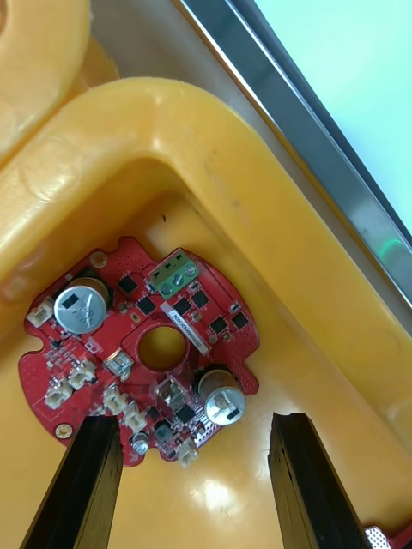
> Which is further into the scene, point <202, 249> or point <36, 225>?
Looks like point <202, 249>.
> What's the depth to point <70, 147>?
6.4 cm from the camera.
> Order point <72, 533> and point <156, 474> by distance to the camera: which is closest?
It looks like point <72, 533> is nearer.
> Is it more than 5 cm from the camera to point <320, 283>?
Yes
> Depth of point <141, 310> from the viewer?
Roughly 13.0 cm from the viewpoint.
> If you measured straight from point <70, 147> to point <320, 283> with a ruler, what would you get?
5.7 cm
